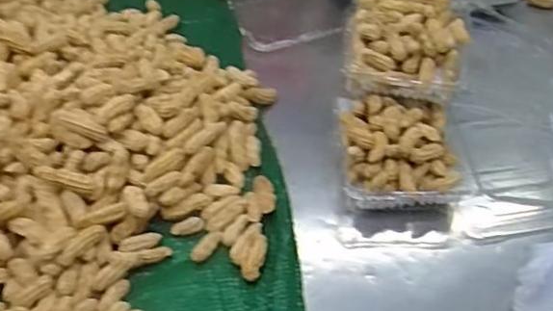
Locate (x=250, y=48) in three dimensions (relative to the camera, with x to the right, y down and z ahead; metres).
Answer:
(-0.034, -0.140, 0.787)

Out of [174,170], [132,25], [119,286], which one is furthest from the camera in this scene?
[132,25]

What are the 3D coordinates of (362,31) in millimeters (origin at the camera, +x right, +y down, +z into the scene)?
(94, -135, 640)

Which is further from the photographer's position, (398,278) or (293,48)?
(293,48)

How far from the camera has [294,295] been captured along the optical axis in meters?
0.52

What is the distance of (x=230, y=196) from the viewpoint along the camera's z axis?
593 mm

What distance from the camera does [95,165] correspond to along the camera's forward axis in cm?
59.0

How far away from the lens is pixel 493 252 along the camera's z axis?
1.871ft

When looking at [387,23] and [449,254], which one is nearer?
[449,254]

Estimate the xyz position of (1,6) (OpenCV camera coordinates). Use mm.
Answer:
(-316, -173, 716)

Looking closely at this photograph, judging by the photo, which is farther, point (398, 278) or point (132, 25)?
point (132, 25)

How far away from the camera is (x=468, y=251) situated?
0.57 meters

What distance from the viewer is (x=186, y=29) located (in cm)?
82.4

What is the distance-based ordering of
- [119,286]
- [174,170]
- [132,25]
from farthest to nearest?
[132,25] → [174,170] → [119,286]

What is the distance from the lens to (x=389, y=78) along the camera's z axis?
608 millimetres

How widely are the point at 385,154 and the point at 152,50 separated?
32.8 cm

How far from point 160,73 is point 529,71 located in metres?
0.45

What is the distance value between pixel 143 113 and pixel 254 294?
0.22 meters

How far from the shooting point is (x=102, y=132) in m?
0.59

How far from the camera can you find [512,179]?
65.0 centimetres

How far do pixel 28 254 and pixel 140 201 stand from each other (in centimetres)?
10.2

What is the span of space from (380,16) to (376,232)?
0.24m

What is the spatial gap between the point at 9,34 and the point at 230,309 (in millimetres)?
406
